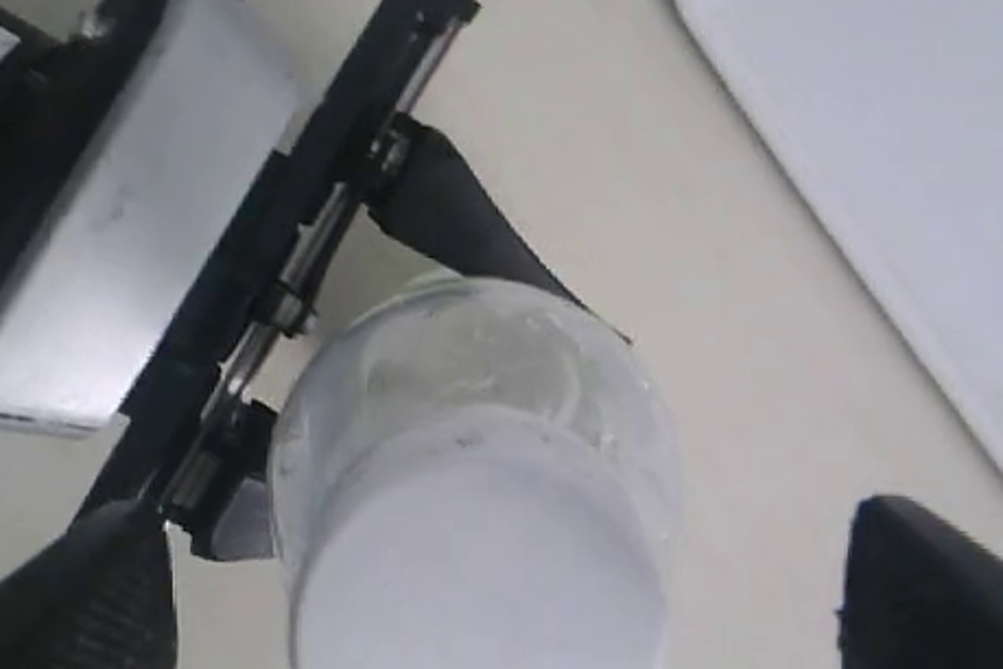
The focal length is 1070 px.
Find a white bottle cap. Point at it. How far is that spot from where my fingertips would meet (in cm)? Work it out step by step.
Where the fingertips would meet: at (516, 579), depth ≈ 12.0 cm
White bottle cap: at (477, 632), depth ≈ 11.3 cm
Ahead = object depth − fingertip depth = 11.3 − 12.0 = -0.7 cm
Right of the fingertips ≈ -0.4 cm
Down from the fingertips ≈ 0.4 cm
Distance = √(ahead² + right² + down²) = √((-0.7)² + (-0.4)² + 0.4²) = 0.9 cm
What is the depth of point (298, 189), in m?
0.220
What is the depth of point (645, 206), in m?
0.345
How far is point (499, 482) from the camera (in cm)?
11.7
